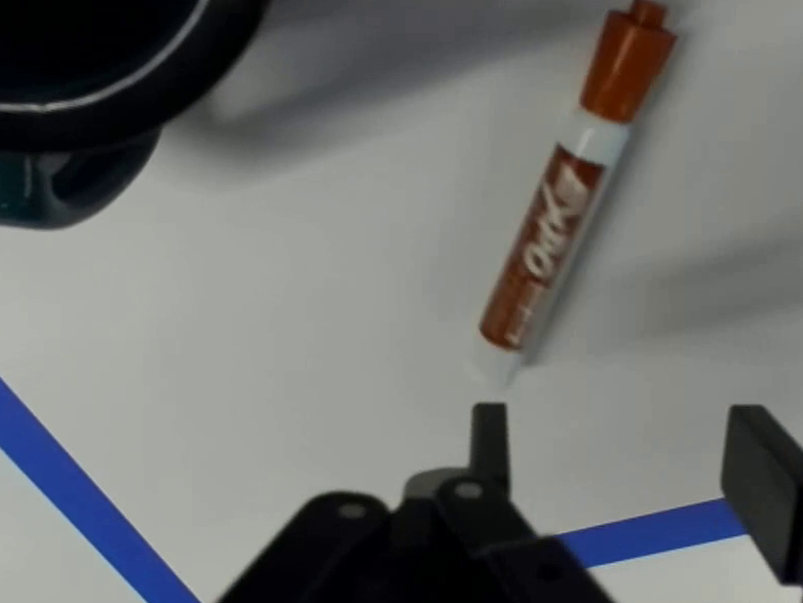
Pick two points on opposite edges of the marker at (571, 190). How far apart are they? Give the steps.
Actual size: about 1.7 cm
Edges: (543, 178), (596, 202)
Size in pixels = sqrt((596 - 543)^2 + (202 - 178)^2) = 58 px
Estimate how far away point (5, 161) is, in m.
0.146
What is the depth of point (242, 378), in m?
0.272
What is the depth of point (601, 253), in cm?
23.9
